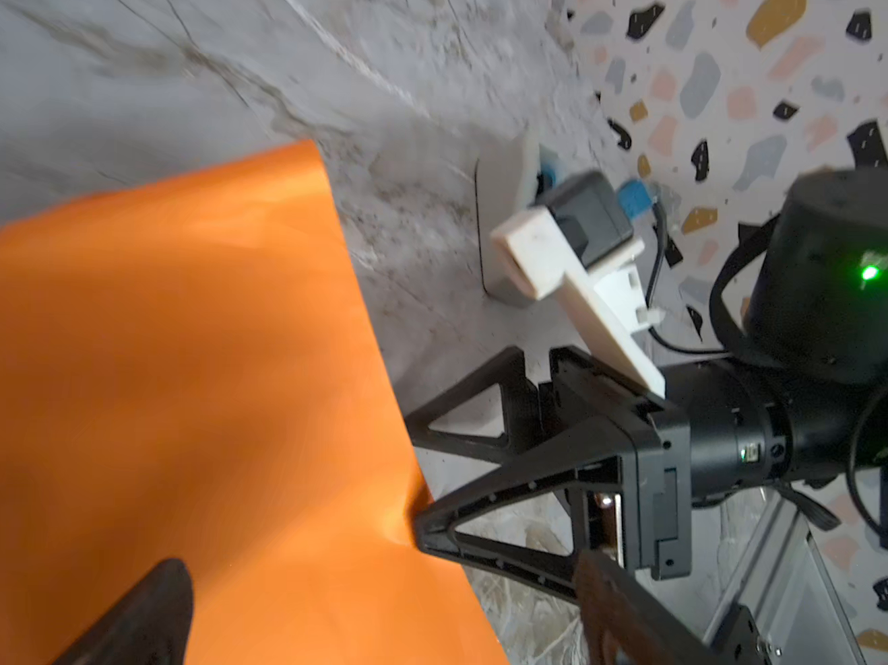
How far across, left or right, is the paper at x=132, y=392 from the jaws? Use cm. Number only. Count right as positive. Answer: -7.7
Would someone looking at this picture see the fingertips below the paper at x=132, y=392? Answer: yes
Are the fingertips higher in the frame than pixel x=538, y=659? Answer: yes
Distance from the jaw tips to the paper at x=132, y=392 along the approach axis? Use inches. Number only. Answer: 2.0
